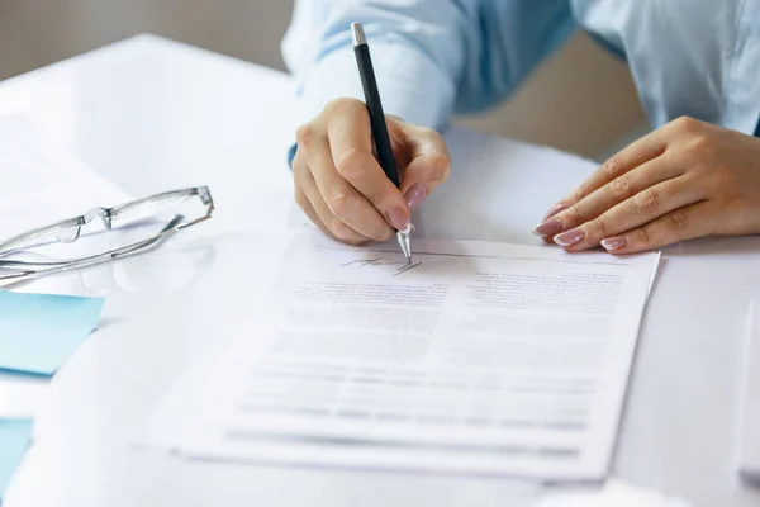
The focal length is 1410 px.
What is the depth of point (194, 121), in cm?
92.8
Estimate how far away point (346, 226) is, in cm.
76.4
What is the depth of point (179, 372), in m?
0.672
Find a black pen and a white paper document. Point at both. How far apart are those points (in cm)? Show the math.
Black pen: pixel (376, 119), depth ≈ 76.4 cm
White paper document: pixel (427, 360), depth ≈ 65.9 cm
Difference in the image plane ≈ 12.5 cm
Depth difference = 76.4 − 65.9 = 10.5 cm
Distance = √(difference in the image plane² + depth difference²) = √(12.5² + 10.5²) = 16.3 cm
